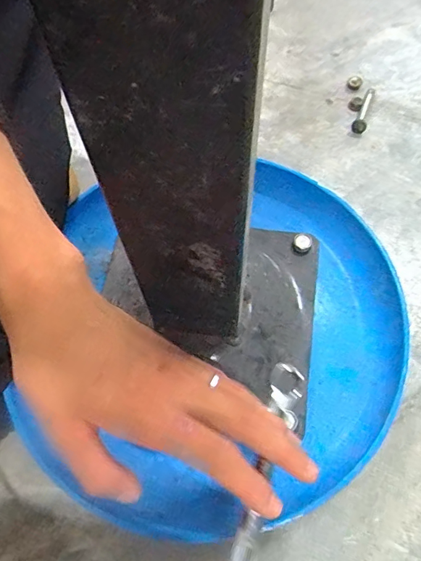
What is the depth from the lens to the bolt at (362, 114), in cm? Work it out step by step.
Edges: (373, 89), (355, 134)
Actual size across the line of sight ≈ 4.9 cm
Size in the image = √((373 - 355)² + (134 - 89)²) = 48 px
Focal length ≈ 450 px
Distance = focal length · actual size / size in the image = 450 · 4.9 / 48 = 45.9 cm
